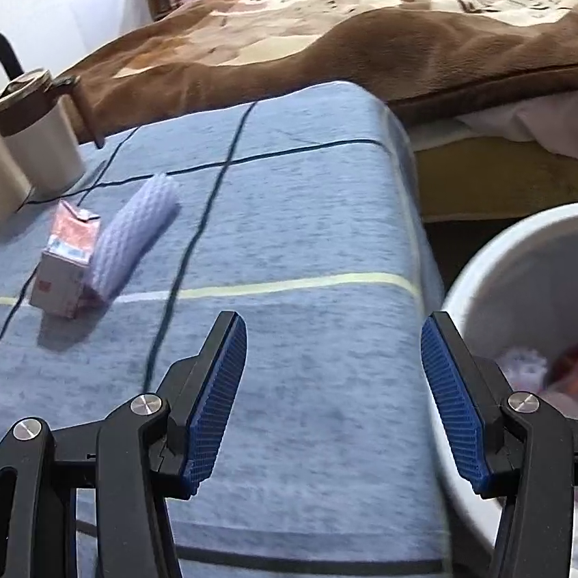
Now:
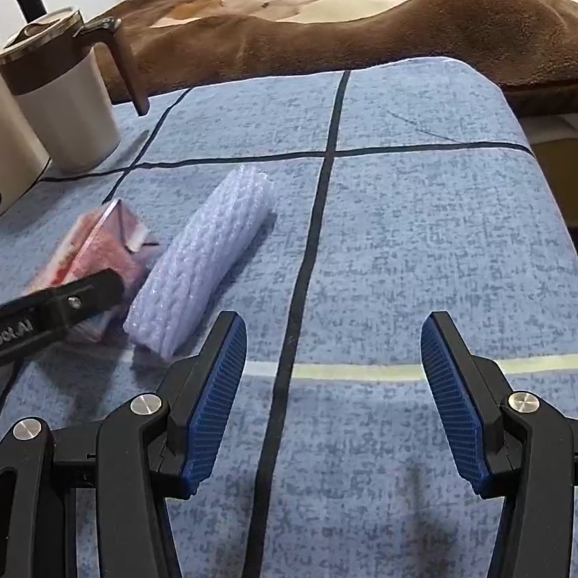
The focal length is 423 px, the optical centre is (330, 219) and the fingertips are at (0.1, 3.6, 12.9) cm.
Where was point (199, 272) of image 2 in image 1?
[123, 241]
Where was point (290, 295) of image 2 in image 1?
[183, 252]
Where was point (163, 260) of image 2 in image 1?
[102, 235]
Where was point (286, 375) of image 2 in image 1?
[174, 297]
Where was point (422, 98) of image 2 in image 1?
[302, 115]
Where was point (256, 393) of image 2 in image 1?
[154, 310]
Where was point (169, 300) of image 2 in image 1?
[104, 257]
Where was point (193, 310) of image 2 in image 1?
[120, 265]
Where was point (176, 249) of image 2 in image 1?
[110, 227]
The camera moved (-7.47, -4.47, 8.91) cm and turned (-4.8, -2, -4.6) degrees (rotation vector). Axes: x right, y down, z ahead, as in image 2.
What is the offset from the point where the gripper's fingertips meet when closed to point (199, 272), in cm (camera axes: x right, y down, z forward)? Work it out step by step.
In image 1: (123, 241)
Lens distortion: large, but it has little effect on this depth
Without the rotation = (123, 241) rotated by (4.8, 2, 4.6) degrees = (141, 190)
Parallax in y = 190 - 272 = -82 px
Pixels from centre = 190 - 219 = -29 px
Depth = (focal length * move down - pixels from centre * move ahead) / parallax = (423 * (-4.47) - (-29) * 8.91) / (-82) = (-1890.81 - (-258.39)) / (-82) = -1632.42 / (-82) = 19.9 cm
Right of the camera: about -6.4 cm
Down from the camera: about 2.6 cm
From the fingertips = (right, down, depth) - fingertips = (-6.4, 2.6, 19.9) - (0.1, 3.6, 12.9) = (-6.5, -1.0, 7.0) cm
Is that point where the fingertips would close? no
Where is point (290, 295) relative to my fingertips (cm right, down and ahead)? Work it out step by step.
In image 1: (183, 252)
Lens distortion: too large to triangulate
Depth by eye: about 19.8 cm
Right of the camera = (x - centre x) * depth / focal length = (290 - 330) * 19.8 / 423 = -1.9 cm
Down from the camera = (y - centre y) * depth / focal length = (295 - 219) * 19.8 / 423 = 3.6 cm
From the fingertips = (right, down, depth) - fingertips = (-1.9, 3.6, 19.8) - (0.1, 3.6, 12.9) = (-2.0, 0.0, 6.9) cm
Is that point where the fingertips would close? no
